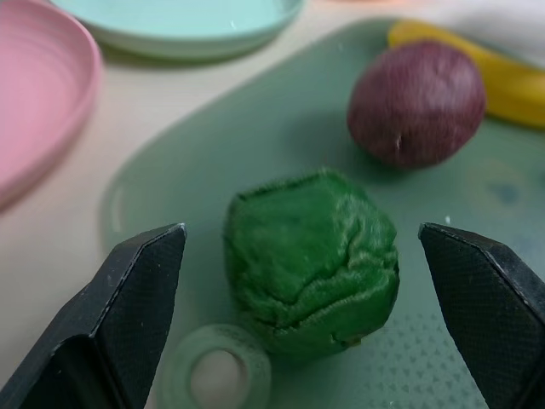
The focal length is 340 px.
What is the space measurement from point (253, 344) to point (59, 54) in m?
0.211

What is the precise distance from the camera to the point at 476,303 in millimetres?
74

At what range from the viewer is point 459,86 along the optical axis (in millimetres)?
145

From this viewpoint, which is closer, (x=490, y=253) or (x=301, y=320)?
(x=490, y=253)

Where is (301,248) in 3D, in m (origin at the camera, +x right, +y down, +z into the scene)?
(0.008, 0.012, 0.097)

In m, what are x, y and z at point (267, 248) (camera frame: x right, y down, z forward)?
(-0.001, 0.012, 0.098)

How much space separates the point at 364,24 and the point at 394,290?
0.268m

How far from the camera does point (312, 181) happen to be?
11.1cm

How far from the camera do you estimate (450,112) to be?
14.6 centimetres

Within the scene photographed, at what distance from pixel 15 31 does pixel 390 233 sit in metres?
0.260

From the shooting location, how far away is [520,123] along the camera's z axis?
0.213 metres

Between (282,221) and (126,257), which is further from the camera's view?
(282,221)

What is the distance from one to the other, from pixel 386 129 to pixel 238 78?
11.7cm

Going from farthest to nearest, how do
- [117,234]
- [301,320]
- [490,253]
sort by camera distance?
1. [117,234]
2. [301,320]
3. [490,253]

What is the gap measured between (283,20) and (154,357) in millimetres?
255

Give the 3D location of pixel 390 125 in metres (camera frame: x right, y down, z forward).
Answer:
(0.052, -0.035, 0.147)

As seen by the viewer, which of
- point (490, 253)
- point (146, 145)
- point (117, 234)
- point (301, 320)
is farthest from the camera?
point (146, 145)

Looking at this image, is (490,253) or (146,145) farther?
(146,145)

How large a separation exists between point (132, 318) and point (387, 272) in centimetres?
7.2

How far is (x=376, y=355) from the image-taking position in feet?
0.390

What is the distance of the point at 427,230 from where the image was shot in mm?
97

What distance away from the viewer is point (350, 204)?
0.105 m

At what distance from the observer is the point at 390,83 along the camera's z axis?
14.4 cm
